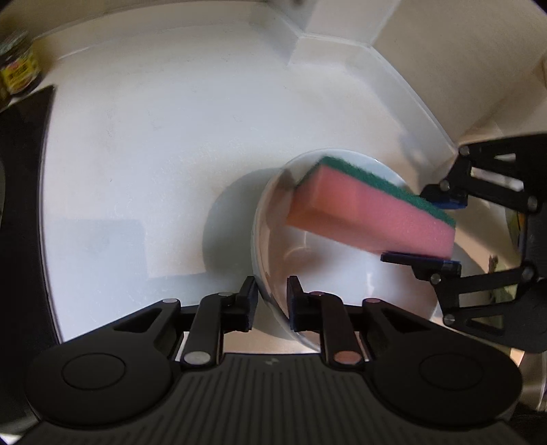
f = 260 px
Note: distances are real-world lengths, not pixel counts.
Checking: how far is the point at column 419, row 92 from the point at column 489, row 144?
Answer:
Approx. 0.239 m
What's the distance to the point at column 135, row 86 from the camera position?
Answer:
Approx. 0.238 m
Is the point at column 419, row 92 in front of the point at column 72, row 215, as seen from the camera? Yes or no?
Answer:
No
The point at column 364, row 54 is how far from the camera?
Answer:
Approx. 0.330 m
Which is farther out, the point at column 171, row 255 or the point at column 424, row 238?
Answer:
The point at column 171, row 255
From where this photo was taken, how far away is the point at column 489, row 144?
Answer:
Approx. 0.117 m
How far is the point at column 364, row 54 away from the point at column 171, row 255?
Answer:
Approx. 0.405 m
